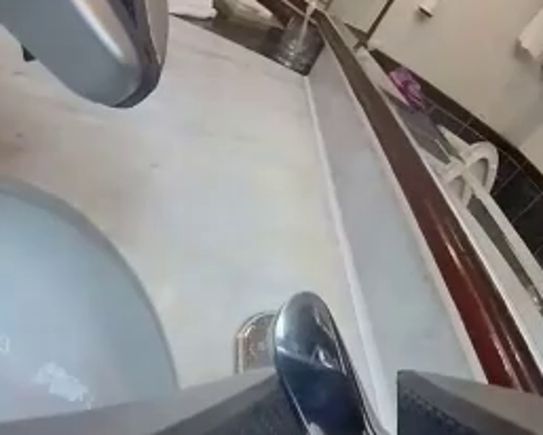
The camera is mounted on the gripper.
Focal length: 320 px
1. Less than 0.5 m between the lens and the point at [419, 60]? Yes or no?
No.
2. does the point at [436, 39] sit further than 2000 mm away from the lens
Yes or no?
No.
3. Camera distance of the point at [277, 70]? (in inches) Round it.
Roughly 27 in.
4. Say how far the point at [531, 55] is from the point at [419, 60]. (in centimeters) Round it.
Roughly 56 cm.
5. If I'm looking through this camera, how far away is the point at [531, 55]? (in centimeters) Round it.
Roughly 104 cm.
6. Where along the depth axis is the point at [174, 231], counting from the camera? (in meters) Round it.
Roughly 0.28 m.
